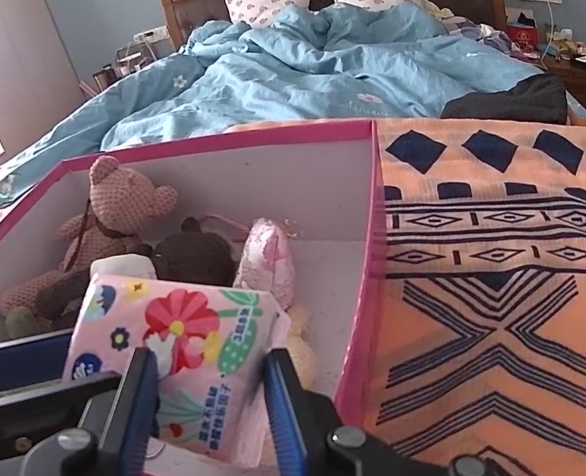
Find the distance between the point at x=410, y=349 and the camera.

Approx. 25.1 centimetres.

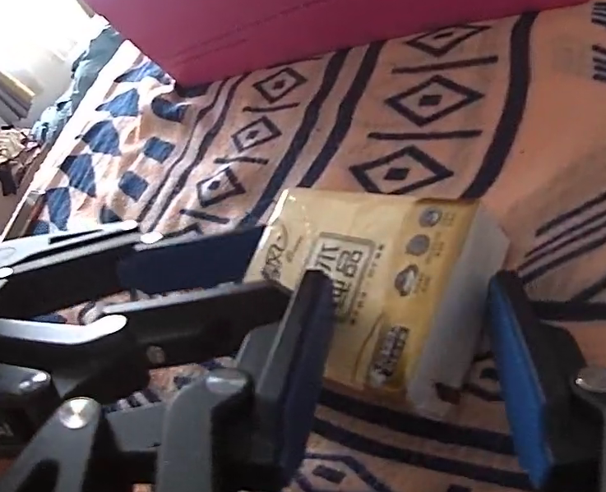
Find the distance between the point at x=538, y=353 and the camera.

Approx. 8.3 centimetres.

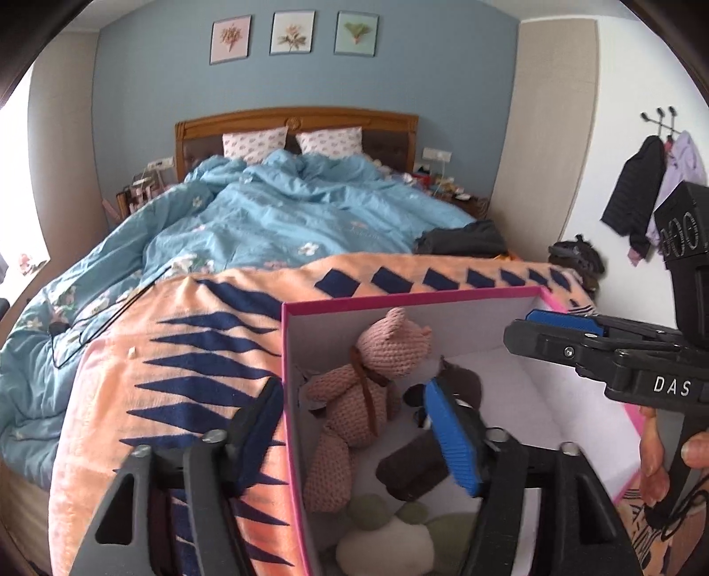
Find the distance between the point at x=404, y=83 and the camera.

Approx. 143.6 centimetres.

